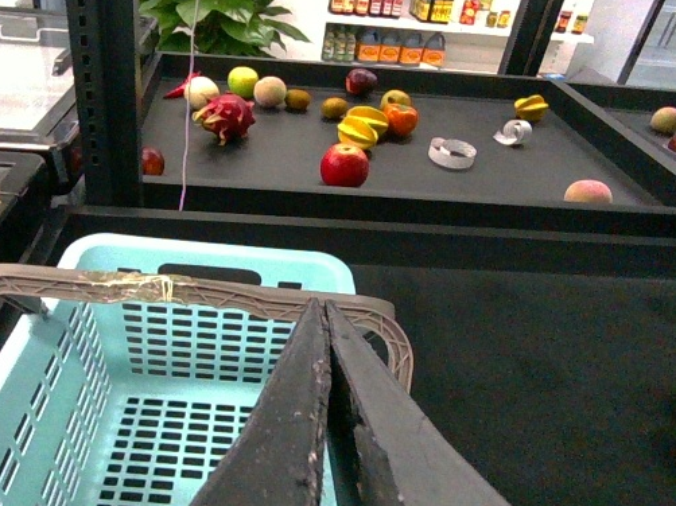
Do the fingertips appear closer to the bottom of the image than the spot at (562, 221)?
yes

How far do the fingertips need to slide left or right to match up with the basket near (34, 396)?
19.2 cm to the left

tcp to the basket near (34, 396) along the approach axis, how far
approximately 21.6 cm

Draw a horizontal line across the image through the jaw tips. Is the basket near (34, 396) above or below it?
below

